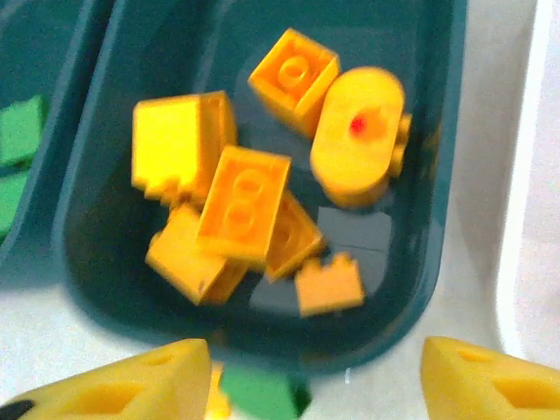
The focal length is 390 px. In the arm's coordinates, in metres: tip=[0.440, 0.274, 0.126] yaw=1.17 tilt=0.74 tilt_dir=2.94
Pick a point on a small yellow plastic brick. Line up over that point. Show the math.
Small yellow plastic brick: at (330, 288)
Spot straight below the gripper: (340, 343)
Offset right in the image ≈ -0.008 m
Offset up in the image ≈ 0.024 m
Image right, in the arm's axes = (cos(yaw), sin(yaw)) = (cos(1.17), sin(1.17)) = (0.390, 0.921)
Image up, in the arm's axes = (-sin(yaw), cos(yaw)) = (-0.921, 0.390)
Move = offset right · image right + offset up · image up = -0.008 · (0.390, 0.921) + 0.024 · (-0.921, 0.390) = (-0.025, 0.002) m
New position = tip + move = (0.440, 0.274) + (-0.025, 0.002) = (0.415, 0.276) m
Distance to move = √((-0.025)² + 0.002²) = 0.025 m
Lined up before the move (within 0.02 m)? 0.025 ≥ 0.02, so no
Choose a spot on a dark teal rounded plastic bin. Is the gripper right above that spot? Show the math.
Dark teal rounded plastic bin: at (186, 36)
Spot straight below the gripper: (340, 343)
Offset right in the image ≈ -0.092 m
Offset up in the image ≈ 0.176 m
Image right, in the arm's axes = (cos(yaw), sin(yaw)) = (cos(1.17), sin(1.17)) = (0.390, 0.921)
Image up, in the arm's axes = (-sin(yaw), cos(yaw)) = (-0.921, 0.390)
Move = offset right · image right + offset up · image up = -0.092 · (0.390, 0.921) + 0.176 · (-0.921, 0.390) = (-0.198, -0.016) m
New position = tip + move = (0.440, 0.274) + (-0.198, -0.016) = (0.242, 0.258) m
Distance to move = √((-0.198)² + (-0.016)²) = 0.199 m
Lined up (within 0.02 m)? 0.199 ≥ 0.02, so no
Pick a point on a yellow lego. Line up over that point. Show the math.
Yellow lego: at (291, 80)
Spot straight below the gripper: (340, 343)
Offset right in the image ≈ -0.022 m
Offset up in the image ≈ 0.123 m
Image right, in the arm's axes = (cos(yaw), sin(yaw)) = (cos(1.17), sin(1.17)) = (0.390, 0.921)
Image up, in the arm's axes = (-sin(yaw), cos(yaw)) = (-0.921, 0.390)
Move = offset right · image right + offset up · image up = -0.022 · (0.390, 0.921) + 0.123 · (-0.921, 0.390) = (-0.122, 0.028) m
New position = tip + move = (0.440, 0.274) + (-0.122, 0.028) = (0.318, 0.302) m
Distance to move = √((-0.122)² + 0.028²) = 0.125 m
Lined up before the move (within 0.02 m)? 0.125 ≥ 0.02, so no
